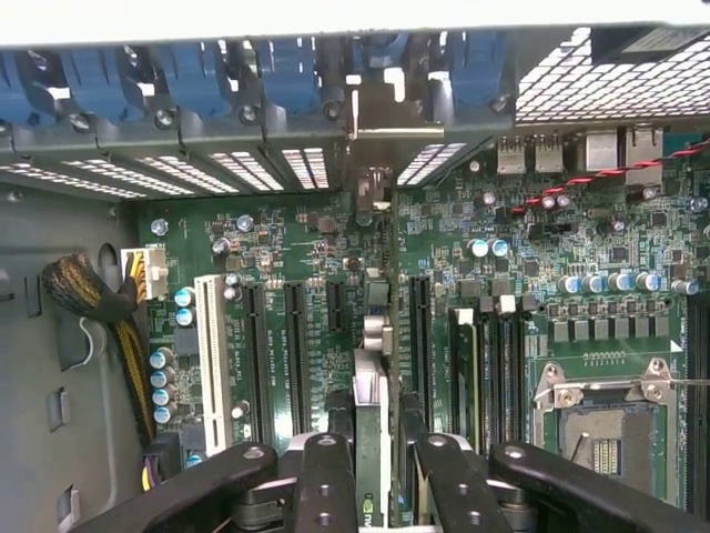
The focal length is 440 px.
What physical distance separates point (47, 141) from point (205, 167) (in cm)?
4.3

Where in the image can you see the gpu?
(371, 401)

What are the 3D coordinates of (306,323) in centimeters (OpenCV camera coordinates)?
(-2.3, 2.6, 21.7)

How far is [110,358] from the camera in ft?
0.636

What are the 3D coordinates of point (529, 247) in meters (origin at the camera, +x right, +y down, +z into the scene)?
(0.088, -0.012, 0.219)

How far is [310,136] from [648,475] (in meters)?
0.247

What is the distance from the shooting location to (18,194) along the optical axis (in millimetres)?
142

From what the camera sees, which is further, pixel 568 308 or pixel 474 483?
pixel 568 308

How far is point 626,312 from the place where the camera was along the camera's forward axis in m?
0.221

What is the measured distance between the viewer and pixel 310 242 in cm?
21.6

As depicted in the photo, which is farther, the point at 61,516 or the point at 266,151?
the point at 61,516

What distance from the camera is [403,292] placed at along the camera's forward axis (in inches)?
8.51

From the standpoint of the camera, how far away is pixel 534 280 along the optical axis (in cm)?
22.0

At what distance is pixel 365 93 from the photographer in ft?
0.347

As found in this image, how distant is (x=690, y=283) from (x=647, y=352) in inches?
1.60

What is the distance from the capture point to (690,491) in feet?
0.749

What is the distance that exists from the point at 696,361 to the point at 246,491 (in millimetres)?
240

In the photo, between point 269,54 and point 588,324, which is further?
point 588,324
